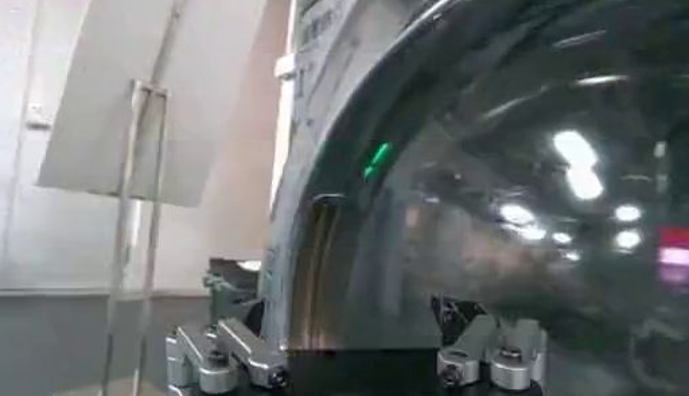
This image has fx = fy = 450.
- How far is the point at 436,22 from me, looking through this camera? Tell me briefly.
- The point at 436,22 appears at a camera distance of 30.4 centimetres.
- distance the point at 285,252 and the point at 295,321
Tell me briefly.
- Measured in 3D, the distance from the point at 285,252 to the point at 295,321 is 6.5 centimetres.
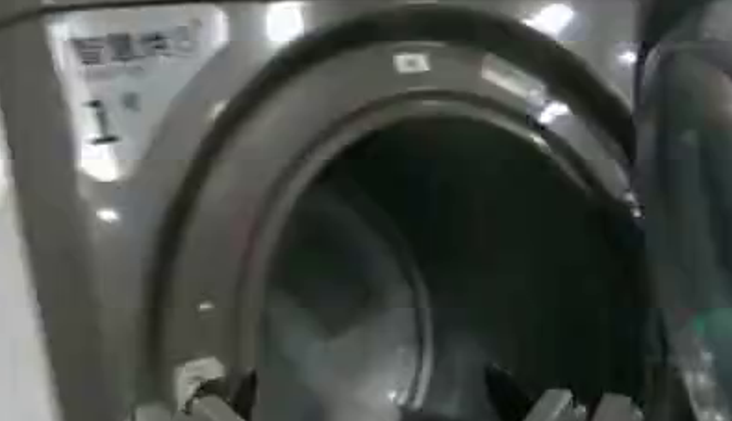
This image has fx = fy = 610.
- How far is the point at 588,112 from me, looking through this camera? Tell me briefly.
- The point at 588,112 appears at a camera distance of 62.1 centimetres.
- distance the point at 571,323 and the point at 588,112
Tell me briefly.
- Measured in 3D, the distance from the point at 571,323 to the point at 588,112 is 23.1 centimetres.
